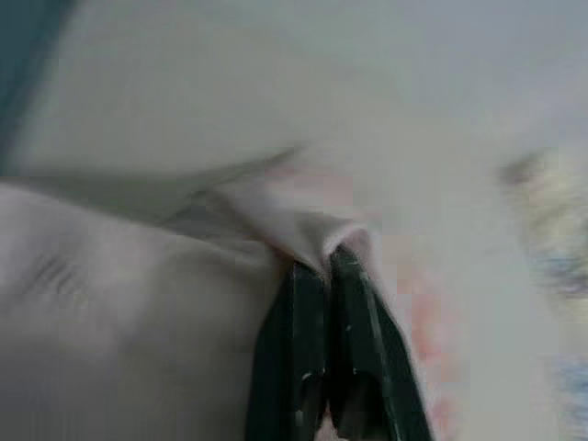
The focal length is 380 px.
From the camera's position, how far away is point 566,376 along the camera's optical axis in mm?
833

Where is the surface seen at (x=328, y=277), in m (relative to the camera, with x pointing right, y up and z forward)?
(0.008, -0.013, 0.089)

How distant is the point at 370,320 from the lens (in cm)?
7.1

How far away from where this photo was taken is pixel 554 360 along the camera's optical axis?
85.5 cm

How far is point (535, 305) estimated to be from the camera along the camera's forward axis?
2.981 ft

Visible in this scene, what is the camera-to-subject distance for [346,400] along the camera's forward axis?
0.236 ft

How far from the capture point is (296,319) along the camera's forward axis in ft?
0.25

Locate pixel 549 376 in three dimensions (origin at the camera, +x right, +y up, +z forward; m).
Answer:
(0.567, -0.347, 0.821)

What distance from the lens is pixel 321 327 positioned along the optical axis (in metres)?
0.08

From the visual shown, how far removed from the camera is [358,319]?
0.07m

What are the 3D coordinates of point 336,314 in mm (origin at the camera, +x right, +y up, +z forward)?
(8, -19, 76)

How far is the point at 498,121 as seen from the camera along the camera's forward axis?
2.871 ft
